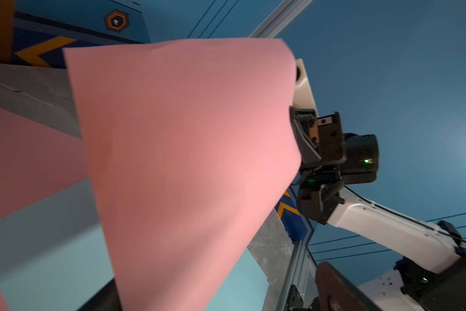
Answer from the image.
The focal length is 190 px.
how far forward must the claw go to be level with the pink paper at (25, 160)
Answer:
7.1 inches
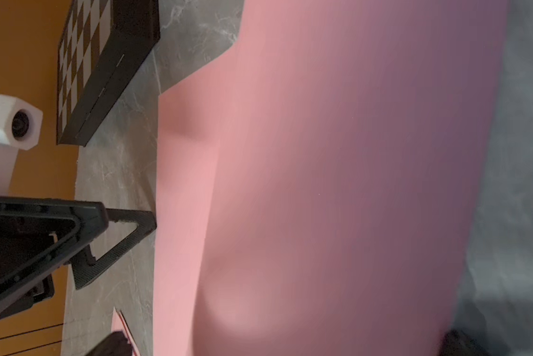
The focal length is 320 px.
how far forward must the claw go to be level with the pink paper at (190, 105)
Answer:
6.7 inches
